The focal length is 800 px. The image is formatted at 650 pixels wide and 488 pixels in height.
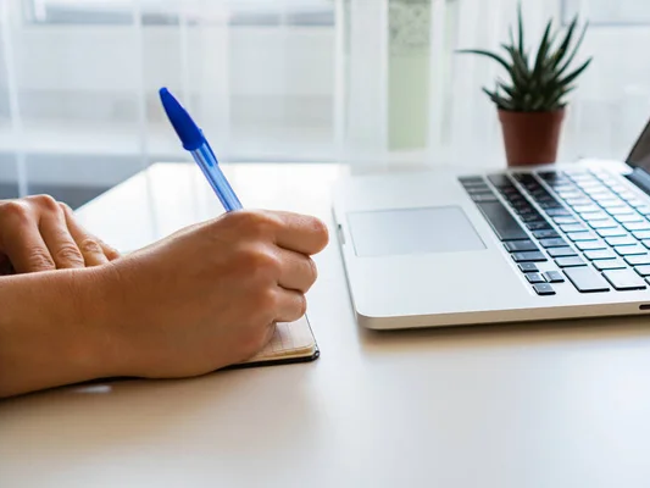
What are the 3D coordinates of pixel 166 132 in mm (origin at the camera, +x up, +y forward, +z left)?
(235, 1690, 335)

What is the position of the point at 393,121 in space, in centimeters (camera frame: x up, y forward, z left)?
(24, 156, -13)

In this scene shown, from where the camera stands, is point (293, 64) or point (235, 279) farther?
point (293, 64)

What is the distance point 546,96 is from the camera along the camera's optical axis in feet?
3.30

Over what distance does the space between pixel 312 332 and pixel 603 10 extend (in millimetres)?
1106

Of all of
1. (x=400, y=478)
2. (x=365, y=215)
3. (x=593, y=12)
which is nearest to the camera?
(x=400, y=478)

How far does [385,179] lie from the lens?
3.09 feet

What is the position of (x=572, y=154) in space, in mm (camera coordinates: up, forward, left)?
(170, 1522, -471)

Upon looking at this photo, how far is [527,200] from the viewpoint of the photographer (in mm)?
818

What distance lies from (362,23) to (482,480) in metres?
1.20

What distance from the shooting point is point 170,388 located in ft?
1.68

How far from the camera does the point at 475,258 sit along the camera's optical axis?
0.67 m

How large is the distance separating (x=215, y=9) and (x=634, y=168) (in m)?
0.93

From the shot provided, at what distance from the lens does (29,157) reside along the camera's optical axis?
1.77 meters

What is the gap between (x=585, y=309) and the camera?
57 cm

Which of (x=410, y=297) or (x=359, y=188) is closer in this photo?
(x=410, y=297)

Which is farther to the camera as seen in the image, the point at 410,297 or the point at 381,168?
the point at 381,168

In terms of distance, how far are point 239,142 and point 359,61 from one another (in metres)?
0.32

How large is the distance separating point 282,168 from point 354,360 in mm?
582

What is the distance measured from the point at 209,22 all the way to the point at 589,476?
4.31ft

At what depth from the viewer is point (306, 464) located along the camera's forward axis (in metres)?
0.43

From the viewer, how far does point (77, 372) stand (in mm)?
505

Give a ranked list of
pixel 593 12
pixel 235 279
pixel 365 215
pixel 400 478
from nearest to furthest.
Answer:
pixel 400 478, pixel 235 279, pixel 365 215, pixel 593 12
